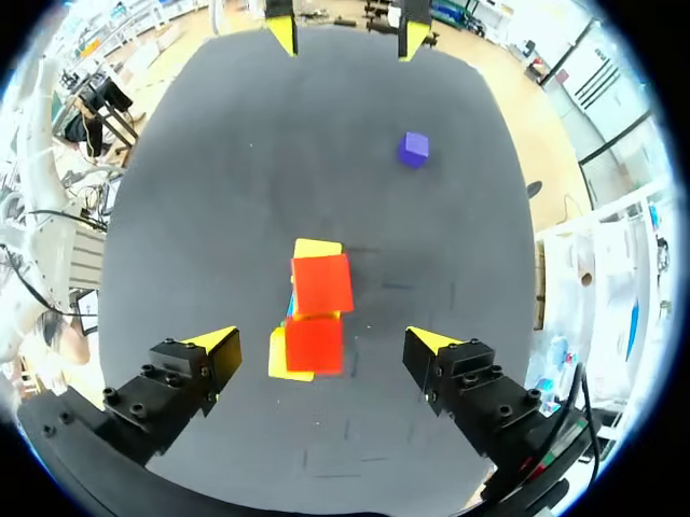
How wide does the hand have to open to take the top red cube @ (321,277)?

2.9 cm

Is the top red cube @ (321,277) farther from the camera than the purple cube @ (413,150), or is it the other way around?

the purple cube

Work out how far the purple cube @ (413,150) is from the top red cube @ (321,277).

20.4 cm

